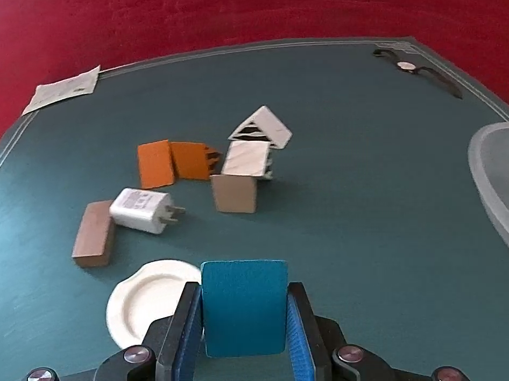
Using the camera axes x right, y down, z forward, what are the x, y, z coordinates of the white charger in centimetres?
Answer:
(-7.6, 0.4, 23.5)
